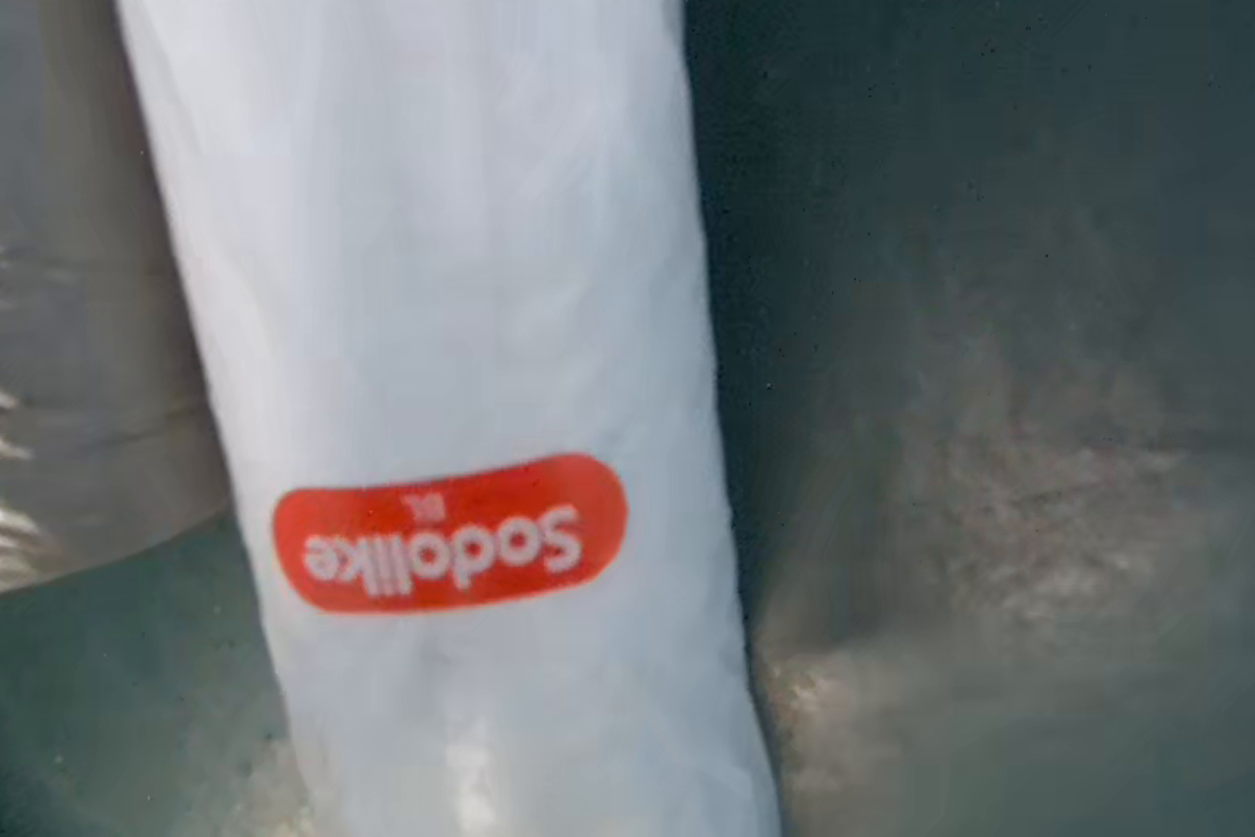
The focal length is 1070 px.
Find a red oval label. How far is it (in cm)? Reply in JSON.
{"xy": [468, 541], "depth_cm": 7.7}
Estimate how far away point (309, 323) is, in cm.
7.5
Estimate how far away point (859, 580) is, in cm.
11.9
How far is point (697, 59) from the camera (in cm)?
10.6
